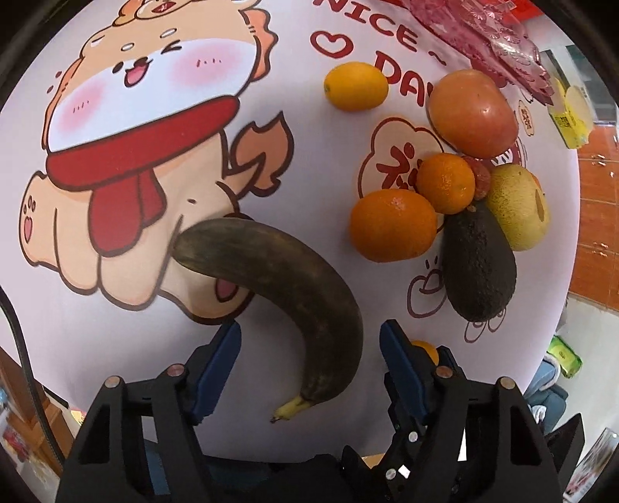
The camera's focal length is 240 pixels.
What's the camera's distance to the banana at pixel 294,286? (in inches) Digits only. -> 4.1
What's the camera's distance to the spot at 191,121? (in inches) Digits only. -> 4.0
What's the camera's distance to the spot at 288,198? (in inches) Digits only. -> 4.9
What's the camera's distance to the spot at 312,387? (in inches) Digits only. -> 5.0
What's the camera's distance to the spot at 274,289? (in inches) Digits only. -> 4.1
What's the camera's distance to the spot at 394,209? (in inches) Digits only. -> 4.0
